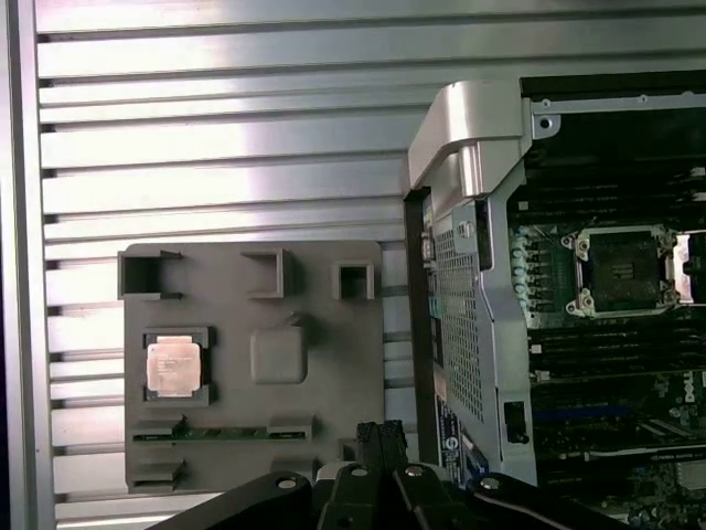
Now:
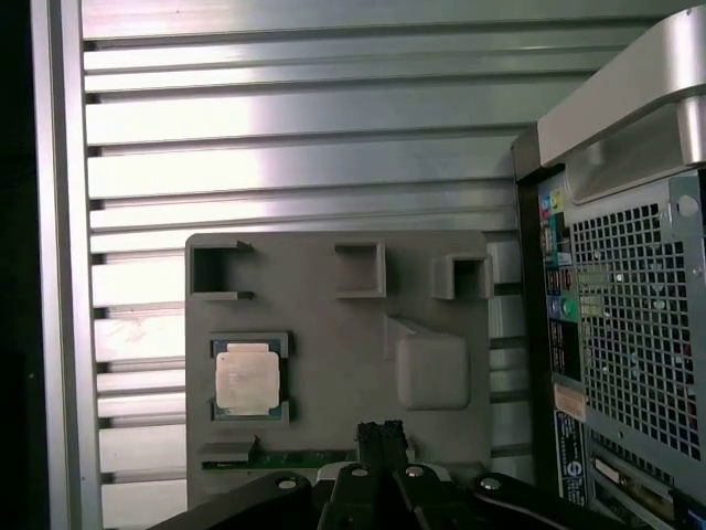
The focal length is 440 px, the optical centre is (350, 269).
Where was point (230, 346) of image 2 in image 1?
[159, 338]
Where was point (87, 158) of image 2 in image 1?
[42, 179]
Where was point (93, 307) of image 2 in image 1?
[47, 306]
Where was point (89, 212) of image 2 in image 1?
[44, 225]
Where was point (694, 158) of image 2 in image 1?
[468, 192]
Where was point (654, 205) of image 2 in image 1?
[463, 226]
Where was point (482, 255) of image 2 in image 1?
[366, 262]
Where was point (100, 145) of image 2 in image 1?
[54, 167]
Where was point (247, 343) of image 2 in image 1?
[174, 336]
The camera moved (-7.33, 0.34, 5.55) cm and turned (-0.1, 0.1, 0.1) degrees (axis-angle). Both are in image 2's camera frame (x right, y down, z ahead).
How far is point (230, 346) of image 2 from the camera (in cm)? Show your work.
Match in image 1: (159, 338)
Lens distortion: small
With the camera's turn undone = (159, 338) rotated by (0.1, -0.1, -0.1) degrees = (158, 338)
Parallax in x = 158 - 230 = -72 px
Pixels from centre = 158 - 350 = -192 px
Depth = (focal length * move right - pixels from centre * move ahead) / parallax = (440 * (-7.33) - (-192) * 5.55) / (-72) = (-3225.2 - (-1065.6)) / (-72) = -2159.6 / (-72) = 30.0 cm
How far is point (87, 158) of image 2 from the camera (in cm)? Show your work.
Match in image 1: (42, 179)
Lens distortion: small
With the camera's turn undone = (42, 179) rotated by (0.1, -0.1, -0.1) degrees = (41, 179)
Parallax in x = 41 - 87 = -46 px
Pixels from centre = 41 - 350 = -309 px
Depth = (focal length * move right - pixels from centre * move ahead) / parallax = (440 * (-7.33) - (-309) * 5.55) / (-46) = (-3225.2 - (-1714.95)) / (-46) = -1510.25 / (-46) = 32.8 cm
